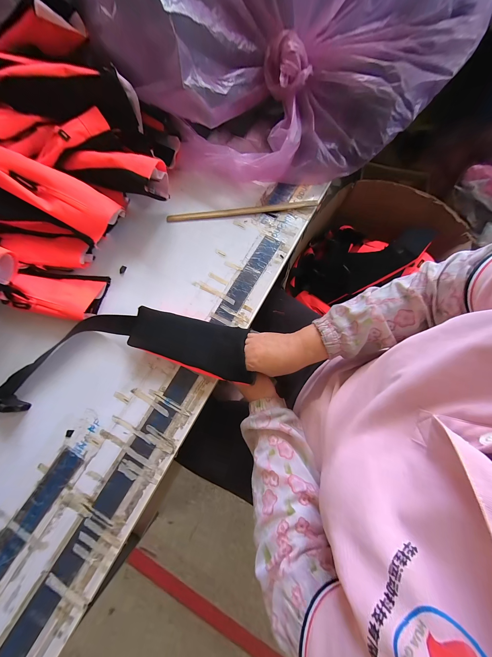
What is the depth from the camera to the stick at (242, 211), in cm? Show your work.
Opposite edges: (166, 220), (318, 204)
Real size across the view ~ 34.8 cm
Size in the image = sqrt((318 - 166)**2 + (220 - 204)**2) = 153 px
Focal length ~ 230 px
Distance from the camera = focal length * real size / size in the image = 230 * 34.8 / 153 = 52.3 cm
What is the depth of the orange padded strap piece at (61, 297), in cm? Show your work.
Opposite edges: (0, 289), (103, 300)
Real size across the view ~ 20.4 cm
Size in the image = sqrt((103 - 0)**2 + (300 - 289)**2) = 104 px
Distance from the camera = focal length * real size / size in the image = 230 * 20.4 / 104 = 45.1 cm
